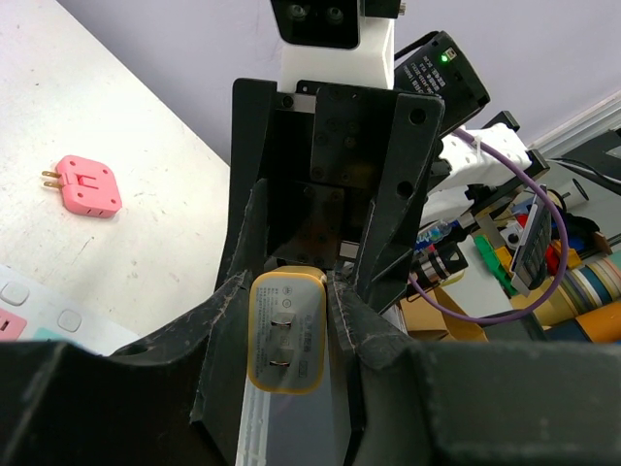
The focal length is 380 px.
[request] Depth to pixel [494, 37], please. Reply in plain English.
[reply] Pixel [494, 37] is at a depth of 24.4 inches.
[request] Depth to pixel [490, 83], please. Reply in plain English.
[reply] Pixel [490, 83] is at a depth of 26.0 inches.
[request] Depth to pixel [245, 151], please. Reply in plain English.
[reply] Pixel [245, 151] is at a depth of 7.2 inches.
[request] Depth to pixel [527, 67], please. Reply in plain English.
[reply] Pixel [527, 67] is at a depth of 25.5 inches.
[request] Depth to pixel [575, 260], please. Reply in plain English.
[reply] Pixel [575, 260] is at a depth of 100.9 inches.
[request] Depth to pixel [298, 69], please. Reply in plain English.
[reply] Pixel [298, 69] is at a depth of 7.8 inches.
